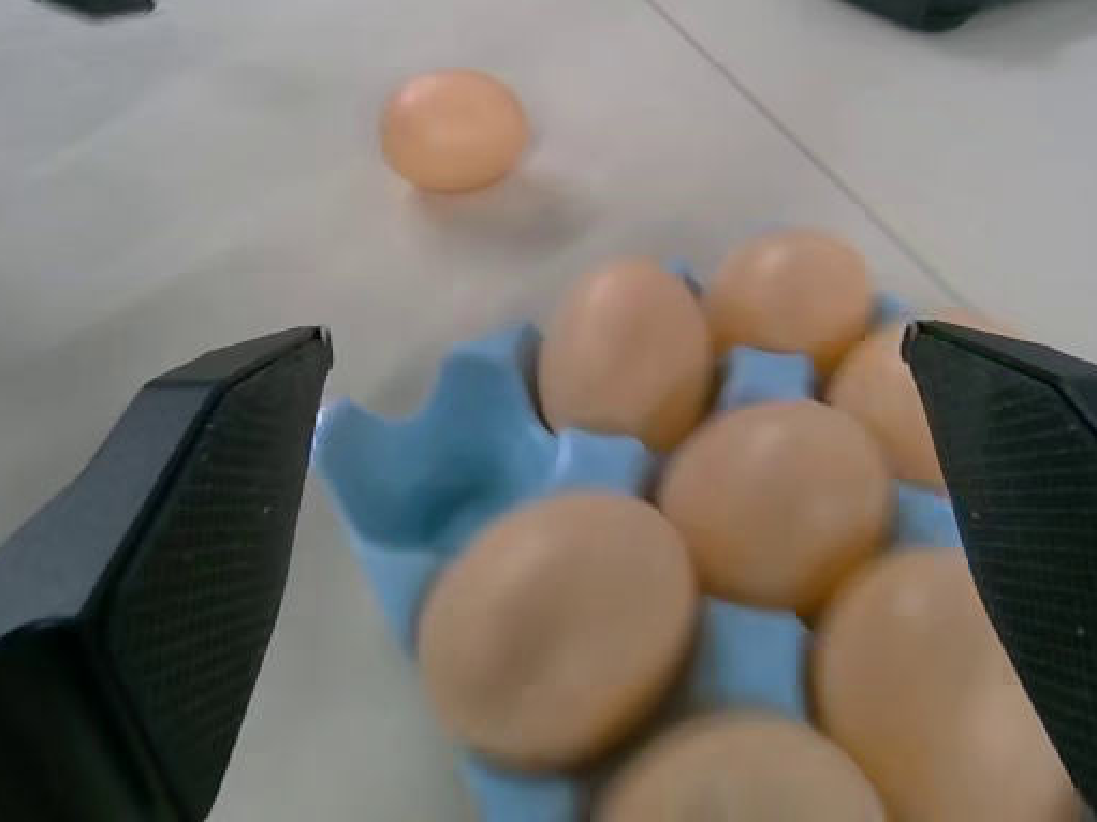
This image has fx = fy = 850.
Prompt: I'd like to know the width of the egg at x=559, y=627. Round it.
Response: 5 centimetres

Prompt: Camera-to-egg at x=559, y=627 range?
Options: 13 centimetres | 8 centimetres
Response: 13 centimetres

